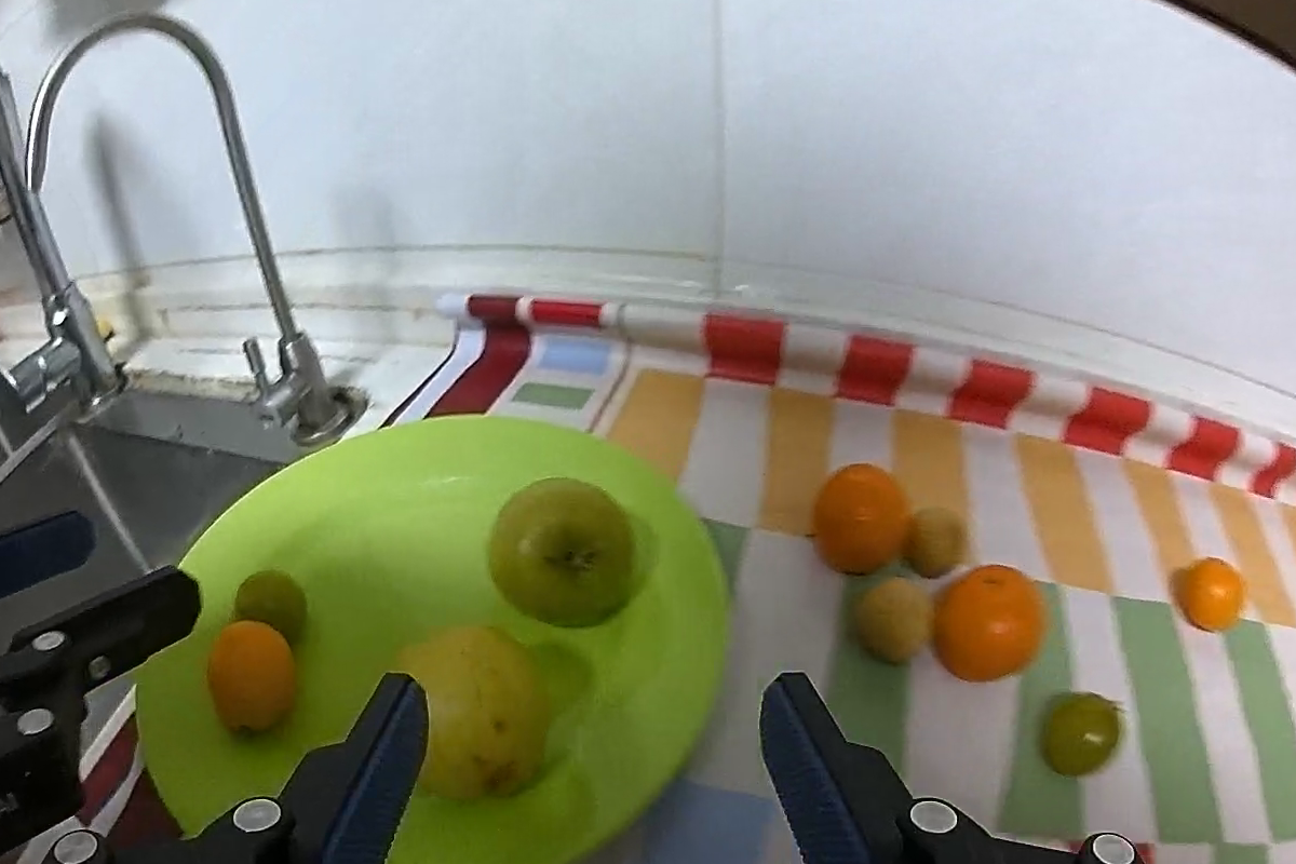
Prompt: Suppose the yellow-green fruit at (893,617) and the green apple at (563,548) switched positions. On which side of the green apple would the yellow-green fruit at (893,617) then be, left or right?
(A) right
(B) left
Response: B

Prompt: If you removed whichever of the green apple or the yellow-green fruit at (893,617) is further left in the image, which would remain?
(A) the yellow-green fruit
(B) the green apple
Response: A

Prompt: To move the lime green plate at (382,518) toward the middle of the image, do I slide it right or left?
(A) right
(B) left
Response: A

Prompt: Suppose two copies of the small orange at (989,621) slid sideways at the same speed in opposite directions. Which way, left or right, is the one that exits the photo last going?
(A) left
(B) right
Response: A

